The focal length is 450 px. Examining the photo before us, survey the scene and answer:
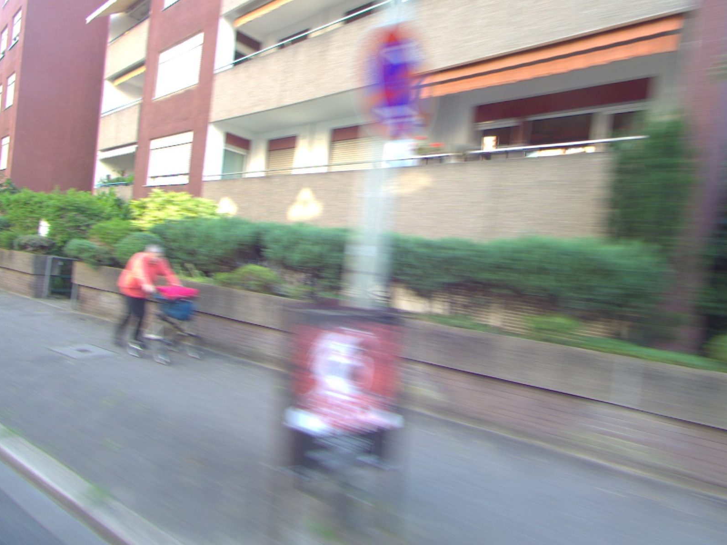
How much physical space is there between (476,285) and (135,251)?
5.53 meters

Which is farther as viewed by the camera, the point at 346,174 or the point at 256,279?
the point at 346,174

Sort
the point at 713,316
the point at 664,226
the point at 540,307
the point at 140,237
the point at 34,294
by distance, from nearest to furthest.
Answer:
1. the point at 540,307
2. the point at 664,226
3. the point at 713,316
4. the point at 140,237
5. the point at 34,294

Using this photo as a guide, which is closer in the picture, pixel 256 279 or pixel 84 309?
pixel 256 279

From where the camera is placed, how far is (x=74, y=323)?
771 cm

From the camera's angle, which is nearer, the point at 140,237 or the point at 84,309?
the point at 140,237

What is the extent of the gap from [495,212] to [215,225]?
4291 millimetres

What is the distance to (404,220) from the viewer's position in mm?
7421

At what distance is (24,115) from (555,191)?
2316cm

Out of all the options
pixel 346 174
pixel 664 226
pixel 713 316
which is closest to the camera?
pixel 664 226

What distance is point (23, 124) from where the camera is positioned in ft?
66.3

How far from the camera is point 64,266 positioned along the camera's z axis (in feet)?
35.2

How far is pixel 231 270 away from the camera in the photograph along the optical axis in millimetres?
7182

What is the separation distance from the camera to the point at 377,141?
2461 millimetres

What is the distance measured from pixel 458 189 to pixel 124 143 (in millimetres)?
14328

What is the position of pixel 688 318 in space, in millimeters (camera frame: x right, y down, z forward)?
(3193, 429, 4292)

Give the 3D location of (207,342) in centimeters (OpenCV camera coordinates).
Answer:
(-228, 98, 661)

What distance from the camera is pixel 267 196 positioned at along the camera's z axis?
33.3ft

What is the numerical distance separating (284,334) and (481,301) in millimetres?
2564

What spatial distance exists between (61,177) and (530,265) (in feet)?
77.1

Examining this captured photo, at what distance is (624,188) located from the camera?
4.45 metres

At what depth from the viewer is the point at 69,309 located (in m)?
8.95

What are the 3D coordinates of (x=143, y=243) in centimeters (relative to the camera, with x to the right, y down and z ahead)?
(-353, -45, 734)
